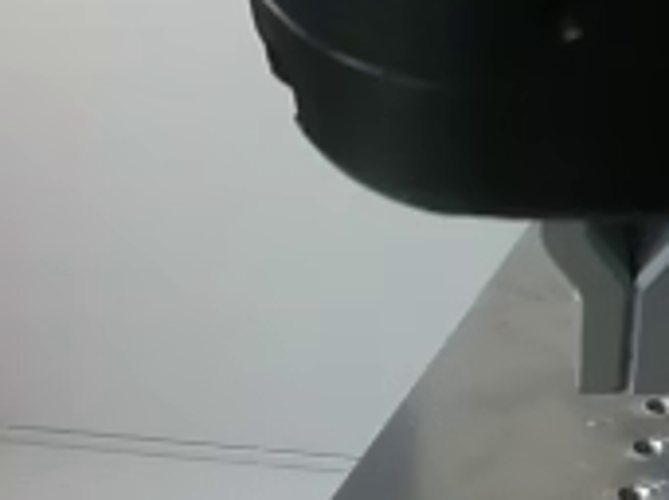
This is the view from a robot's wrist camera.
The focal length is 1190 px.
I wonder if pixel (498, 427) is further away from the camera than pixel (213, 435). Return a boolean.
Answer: False
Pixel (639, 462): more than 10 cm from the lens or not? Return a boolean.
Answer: True
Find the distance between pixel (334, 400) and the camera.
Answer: ~151 cm.
